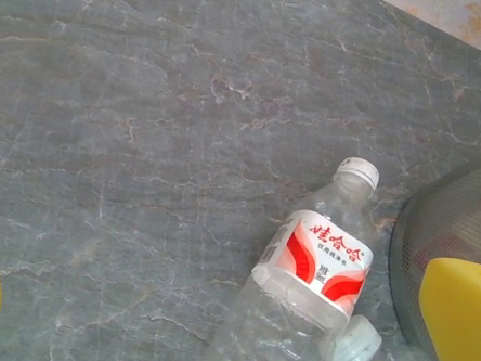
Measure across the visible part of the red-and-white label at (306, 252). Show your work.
Real span ~ 6.3 cm
Edges: (274, 237), (364, 279)
Span in pixels = sqrt((364 - 274)**2 + (279 - 237)**2) = 99 px
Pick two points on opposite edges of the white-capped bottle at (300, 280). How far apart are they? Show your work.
Real span ~ 6.3 cm
Edges: (261, 257), (351, 310)
Span in pixels = sqrt((351 - 261)**2 + (310 - 257)**2) = 104 px
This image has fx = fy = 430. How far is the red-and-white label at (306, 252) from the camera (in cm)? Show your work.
Depth = focal length * real span / span in pixels = 430 * 6.3 / 99 = 27.4 cm
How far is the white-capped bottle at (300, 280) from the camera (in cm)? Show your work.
Depth = focal length * real span / span in pixels = 430 * 6.3 / 104 = 26.0 cm
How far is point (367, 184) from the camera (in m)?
0.323
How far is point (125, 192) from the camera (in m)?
0.323
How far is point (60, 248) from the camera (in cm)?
29.4
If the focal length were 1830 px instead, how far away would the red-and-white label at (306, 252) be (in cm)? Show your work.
Depth = focal length * real span / span in pixels = 1830 * 6.3 / 99 = 116.5 cm
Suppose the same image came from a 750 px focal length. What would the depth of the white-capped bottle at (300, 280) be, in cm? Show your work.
Depth = focal length * real span / span in pixels = 750 * 6.3 / 104 = 45.4 cm
